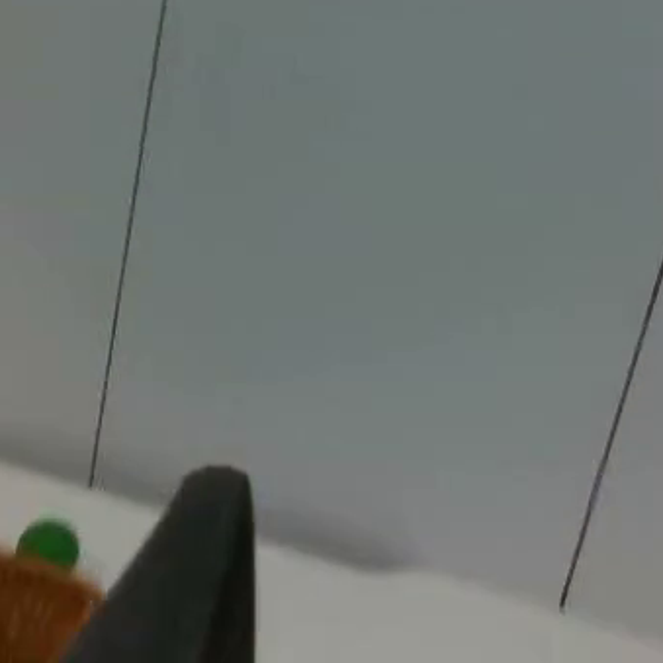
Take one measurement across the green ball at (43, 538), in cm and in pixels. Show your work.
True size ≈ 4.2 cm
Endpoints: (23, 532), (79, 550)
Apparent size = √((79 − 23)² + (550 − 532)²) = 59 px
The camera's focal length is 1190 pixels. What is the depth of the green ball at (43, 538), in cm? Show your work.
Depth = focal length × true size ÷ apparent size = 1190 × 4.2 ÷ 59 = 84.7 cm
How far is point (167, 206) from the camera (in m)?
0.940
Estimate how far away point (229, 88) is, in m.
0.900
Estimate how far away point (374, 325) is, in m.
0.926
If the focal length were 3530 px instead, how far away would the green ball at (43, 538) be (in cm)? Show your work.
Depth = focal length × true size ÷ apparent size = 3530 × 4.2 ÷ 59 = 251.3 cm
